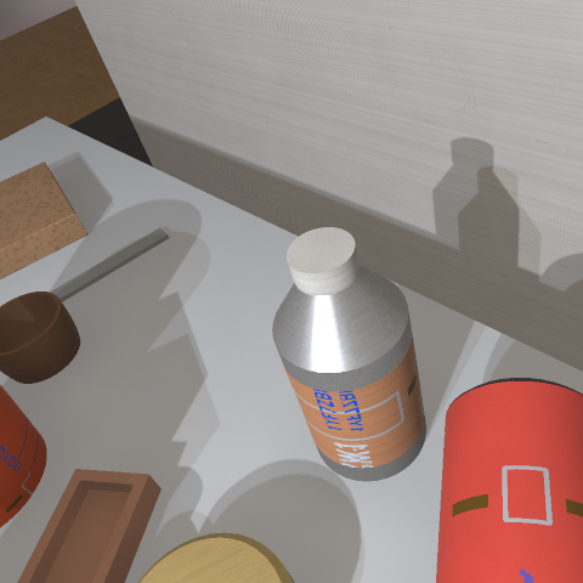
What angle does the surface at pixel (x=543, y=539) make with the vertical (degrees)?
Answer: approximately 83 deg
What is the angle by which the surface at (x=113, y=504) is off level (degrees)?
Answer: approximately 0 deg
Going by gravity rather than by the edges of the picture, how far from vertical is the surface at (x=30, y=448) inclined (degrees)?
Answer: approximately 4 deg
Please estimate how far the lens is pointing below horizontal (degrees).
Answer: approximately 42 deg
